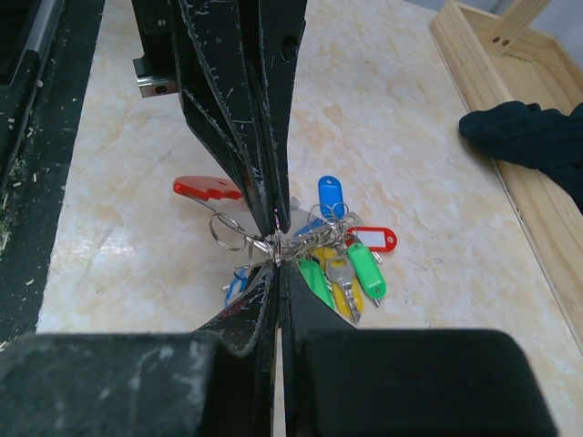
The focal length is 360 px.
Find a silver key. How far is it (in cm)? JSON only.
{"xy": [341, 275], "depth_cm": 28.0}
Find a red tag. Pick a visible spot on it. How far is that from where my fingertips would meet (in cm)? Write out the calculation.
Where the fingertips would meet: pixel (282, 270), depth ≈ 14.9 cm
Red tag: pixel (379, 238), depth ≈ 31.4 cm
Ahead = object depth - fingertip depth = 31.4 - 14.9 = 16.5 cm
Right of the fingertips ≈ 8.1 cm
Down from the fingertips ≈ -0.5 cm
Total distance = √(ahead² + right² + down²) = √(16.5² + 8.1² + (-0.5)²) = 18.4 cm
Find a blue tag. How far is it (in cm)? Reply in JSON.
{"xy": [329, 186], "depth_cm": 33.2}
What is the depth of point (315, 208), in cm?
31.7
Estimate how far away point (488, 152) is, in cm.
41.1
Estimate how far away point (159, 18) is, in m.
0.14
